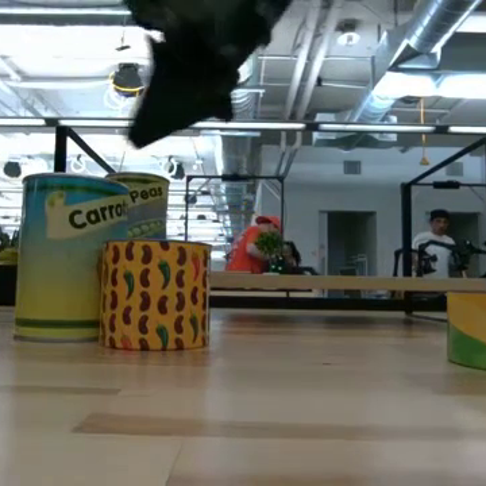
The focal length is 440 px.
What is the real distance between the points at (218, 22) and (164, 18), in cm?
11.9
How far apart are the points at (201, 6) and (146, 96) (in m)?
0.093
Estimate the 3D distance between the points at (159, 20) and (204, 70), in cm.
8.6
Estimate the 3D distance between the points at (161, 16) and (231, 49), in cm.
7.6
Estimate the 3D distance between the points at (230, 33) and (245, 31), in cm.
1.3
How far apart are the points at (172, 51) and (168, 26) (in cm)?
7.8
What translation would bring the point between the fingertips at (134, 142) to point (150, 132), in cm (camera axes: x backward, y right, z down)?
1.0, 1.5, -0.5
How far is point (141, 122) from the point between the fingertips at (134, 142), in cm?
2.1
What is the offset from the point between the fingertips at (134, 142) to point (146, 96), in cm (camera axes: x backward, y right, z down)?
2.0, 1.4, -3.0
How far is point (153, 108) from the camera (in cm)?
33.5
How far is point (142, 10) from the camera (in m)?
0.359
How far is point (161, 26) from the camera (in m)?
0.376
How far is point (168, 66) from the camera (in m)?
0.333
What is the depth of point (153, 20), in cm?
37.1
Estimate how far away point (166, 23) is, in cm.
36.8
